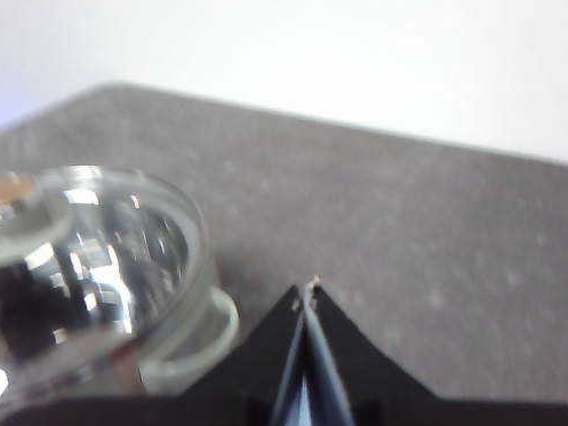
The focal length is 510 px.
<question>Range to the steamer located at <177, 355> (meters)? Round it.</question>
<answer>around 0.33m</answer>
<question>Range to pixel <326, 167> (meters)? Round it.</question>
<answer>around 0.73m</answer>
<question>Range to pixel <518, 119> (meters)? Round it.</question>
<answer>around 0.71m</answer>
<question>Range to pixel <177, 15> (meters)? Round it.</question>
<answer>around 0.91m</answer>
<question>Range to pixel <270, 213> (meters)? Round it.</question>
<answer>around 0.64m</answer>
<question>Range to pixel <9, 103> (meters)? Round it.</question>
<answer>around 1.26m</answer>
